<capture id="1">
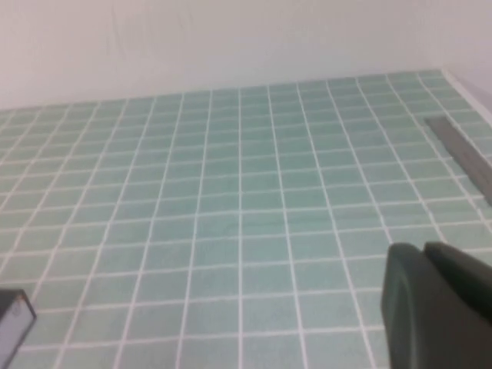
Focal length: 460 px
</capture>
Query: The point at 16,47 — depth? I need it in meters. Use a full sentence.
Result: The distance between the lens and the point at 16,47 is 0.766 m.
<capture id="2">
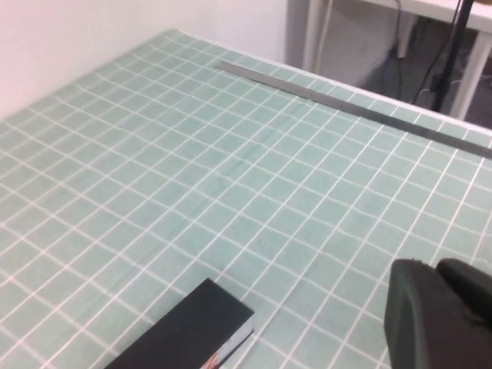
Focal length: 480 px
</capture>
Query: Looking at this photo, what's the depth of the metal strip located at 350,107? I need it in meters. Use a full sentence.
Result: The metal strip located at 350,107 sits 0.789 m from the camera.
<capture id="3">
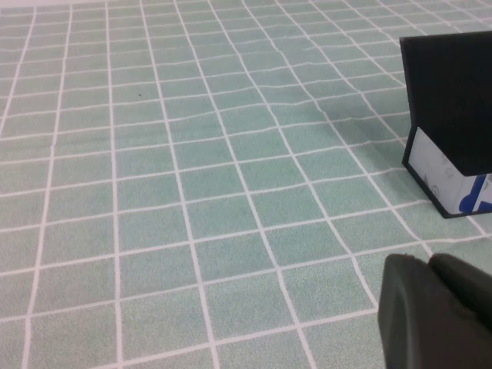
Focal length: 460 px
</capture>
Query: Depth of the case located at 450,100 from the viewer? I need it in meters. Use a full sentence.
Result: The camera is separated from the case located at 450,100 by 0.332 m.
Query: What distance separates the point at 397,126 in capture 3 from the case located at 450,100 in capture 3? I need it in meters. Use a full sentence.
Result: Between the point at 397,126 in capture 3 and the case located at 450,100 in capture 3, the distance is 0.068 m.
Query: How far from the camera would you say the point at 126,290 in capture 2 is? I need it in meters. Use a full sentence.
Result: Looking through the camera, the point at 126,290 in capture 2 is about 0.527 m away.
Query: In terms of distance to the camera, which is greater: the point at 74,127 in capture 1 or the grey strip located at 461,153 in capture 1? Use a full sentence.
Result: For the point at 74,127 in capture 1 versus the grey strip located at 461,153 in capture 1, the deeper object is the point at 74,127 in capture 1.
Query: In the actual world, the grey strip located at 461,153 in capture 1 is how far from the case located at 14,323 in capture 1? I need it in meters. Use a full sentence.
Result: Between the grey strip located at 461,153 in capture 1 and the case located at 14,323 in capture 1, the distance is 0.512 m.
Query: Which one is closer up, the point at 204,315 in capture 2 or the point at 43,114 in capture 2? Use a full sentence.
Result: For the point at 204,315 in capture 2 versus the point at 43,114 in capture 2, closer to the camera is the point at 204,315 in capture 2.
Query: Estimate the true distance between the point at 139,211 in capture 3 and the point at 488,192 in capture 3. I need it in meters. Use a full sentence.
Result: The straight-line distance between the point at 139,211 in capture 3 and the point at 488,192 in capture 3 is 0.232 m.
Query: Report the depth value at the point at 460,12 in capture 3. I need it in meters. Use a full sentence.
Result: The distance from the camera to the point at 460,12 in capture 3 is 0.603 m.
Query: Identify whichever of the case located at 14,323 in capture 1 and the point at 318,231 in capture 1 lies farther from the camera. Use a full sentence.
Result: Of the case located at 14,323 in capture 1 and the point at 318,231 in capture 1, the one sitting further away is the point at 318,231 in capture 1.
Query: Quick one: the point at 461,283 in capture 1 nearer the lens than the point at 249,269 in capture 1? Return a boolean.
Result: True
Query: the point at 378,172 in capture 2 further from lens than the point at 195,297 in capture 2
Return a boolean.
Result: True
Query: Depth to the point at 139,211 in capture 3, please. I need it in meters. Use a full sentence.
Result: From where the picture was taken, the point at 139,211 in capture 3 is about 0.322 m away.
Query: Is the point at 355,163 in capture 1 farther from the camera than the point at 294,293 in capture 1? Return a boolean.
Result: True
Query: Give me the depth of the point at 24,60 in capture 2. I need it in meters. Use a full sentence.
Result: The distance between the lens and the point at 24,60 in capture 2 is 0.760 m.
